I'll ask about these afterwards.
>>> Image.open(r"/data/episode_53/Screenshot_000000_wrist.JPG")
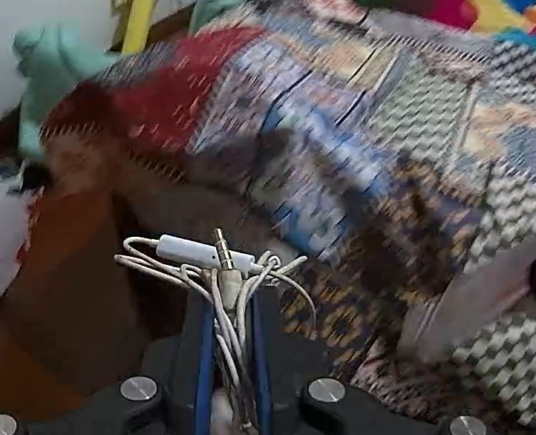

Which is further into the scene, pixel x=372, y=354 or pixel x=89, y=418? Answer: That's pixel x=372, y=354.
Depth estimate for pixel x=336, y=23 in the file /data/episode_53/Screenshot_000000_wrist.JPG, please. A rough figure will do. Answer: Roughly 26 in.
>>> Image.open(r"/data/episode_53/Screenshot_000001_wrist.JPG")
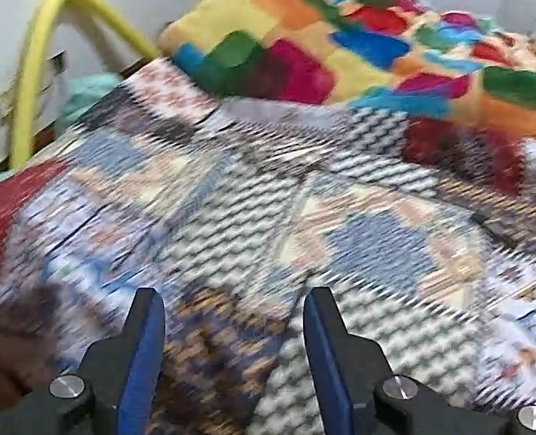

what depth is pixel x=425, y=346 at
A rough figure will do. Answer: It's roughly 16 in from the lens.
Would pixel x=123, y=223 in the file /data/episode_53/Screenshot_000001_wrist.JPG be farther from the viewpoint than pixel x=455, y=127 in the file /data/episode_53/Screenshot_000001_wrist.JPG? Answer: No
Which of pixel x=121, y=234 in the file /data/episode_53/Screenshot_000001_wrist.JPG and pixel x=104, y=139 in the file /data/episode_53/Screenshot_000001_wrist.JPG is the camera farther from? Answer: I'd go with pixel x=104, y=139 in the file /data/episode_53/Screenshot_000001_wrist.JPG.
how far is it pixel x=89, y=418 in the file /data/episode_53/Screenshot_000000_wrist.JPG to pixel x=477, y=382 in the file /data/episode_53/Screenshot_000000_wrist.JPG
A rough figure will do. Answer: Somewhere around 18 in.
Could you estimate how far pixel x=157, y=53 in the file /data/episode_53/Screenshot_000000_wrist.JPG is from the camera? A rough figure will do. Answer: It's 19 in away.
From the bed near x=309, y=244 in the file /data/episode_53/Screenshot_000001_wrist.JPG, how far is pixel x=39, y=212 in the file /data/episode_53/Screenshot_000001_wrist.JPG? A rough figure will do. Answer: I get 12 in.
